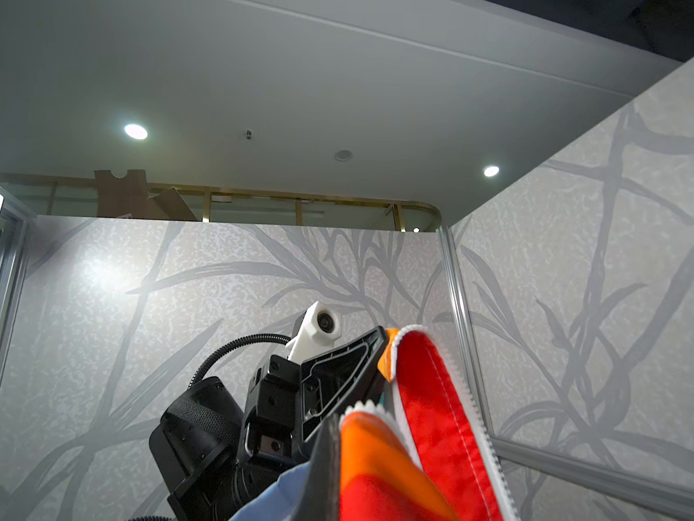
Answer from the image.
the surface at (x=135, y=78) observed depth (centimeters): 155.8
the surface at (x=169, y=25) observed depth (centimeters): 135.8
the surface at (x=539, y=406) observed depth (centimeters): 63.9
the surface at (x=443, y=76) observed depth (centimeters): 178.8
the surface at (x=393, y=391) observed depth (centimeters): 16.9
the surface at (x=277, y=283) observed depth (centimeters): 72.4
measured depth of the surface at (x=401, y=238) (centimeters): 87.7
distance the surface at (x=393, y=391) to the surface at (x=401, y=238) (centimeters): 73.2
